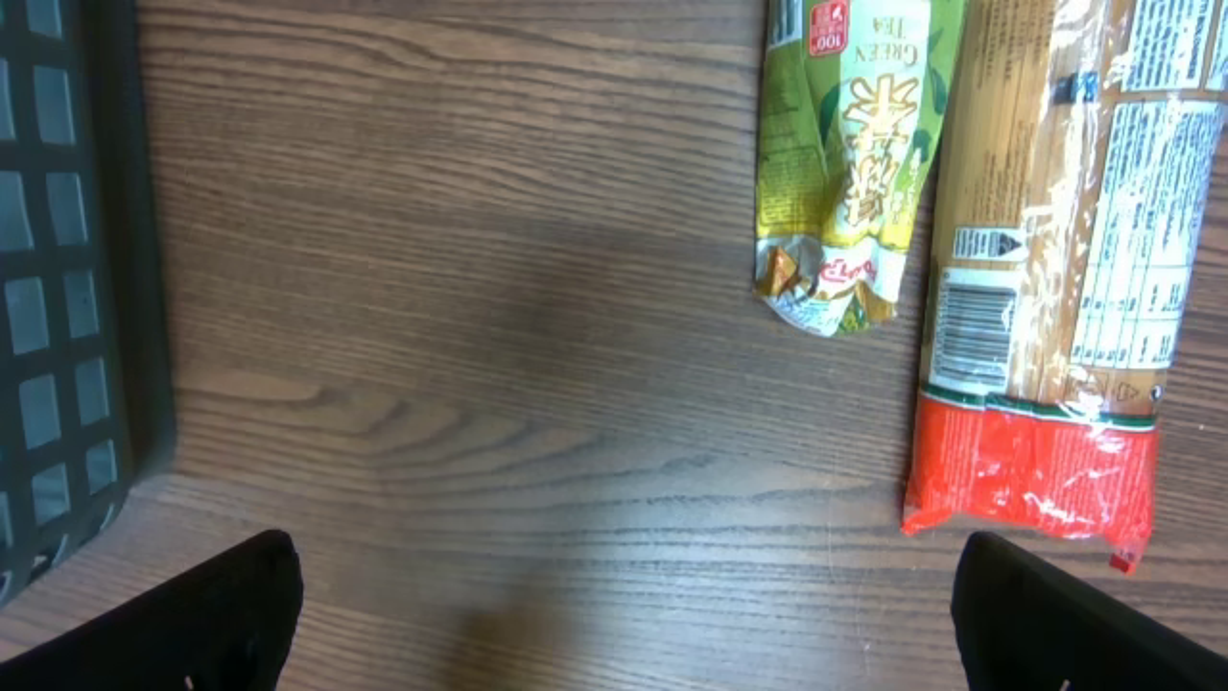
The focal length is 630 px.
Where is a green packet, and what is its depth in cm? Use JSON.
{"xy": [858, 64], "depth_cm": 18.7}
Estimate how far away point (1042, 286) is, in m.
0.202
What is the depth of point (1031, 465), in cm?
21.8
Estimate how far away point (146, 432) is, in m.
0.294
